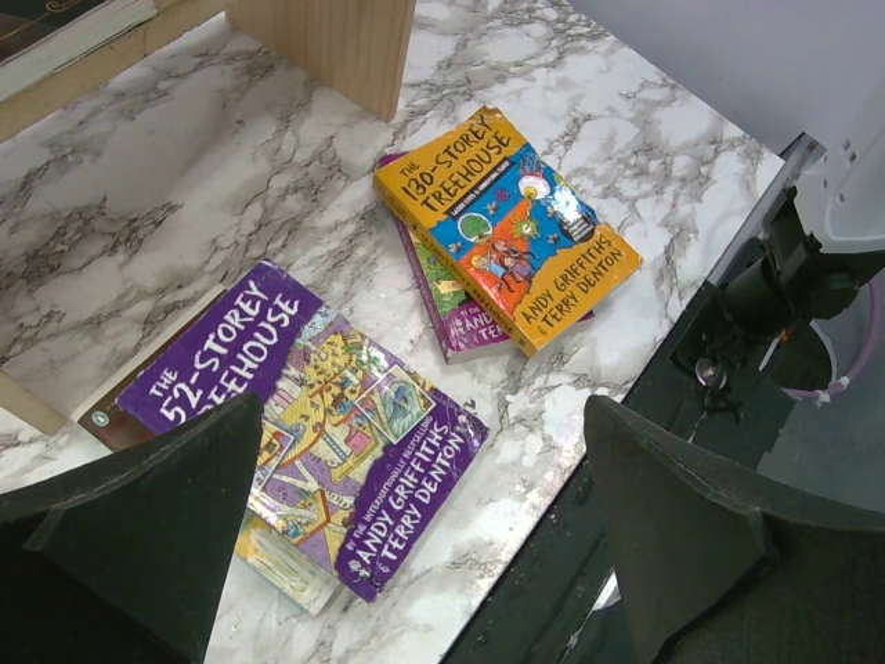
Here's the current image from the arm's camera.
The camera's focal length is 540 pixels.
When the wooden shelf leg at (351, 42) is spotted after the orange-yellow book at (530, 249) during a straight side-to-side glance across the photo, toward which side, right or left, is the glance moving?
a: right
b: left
b
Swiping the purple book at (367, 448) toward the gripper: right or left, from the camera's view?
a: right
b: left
a
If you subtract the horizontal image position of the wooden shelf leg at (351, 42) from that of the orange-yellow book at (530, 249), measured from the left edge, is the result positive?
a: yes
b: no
a
